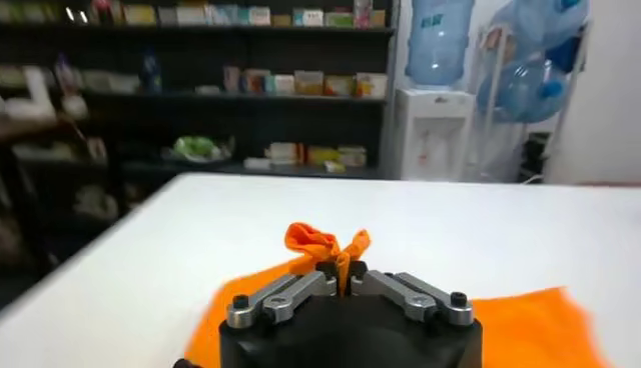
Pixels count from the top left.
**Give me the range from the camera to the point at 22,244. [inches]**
66.0 inches

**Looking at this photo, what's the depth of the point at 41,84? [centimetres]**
139.8 centimetres

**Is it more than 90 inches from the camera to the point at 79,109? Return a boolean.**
false

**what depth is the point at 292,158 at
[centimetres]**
179.4 centimetres

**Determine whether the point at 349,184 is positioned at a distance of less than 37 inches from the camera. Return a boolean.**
true

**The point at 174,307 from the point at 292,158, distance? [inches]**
58.4 inches

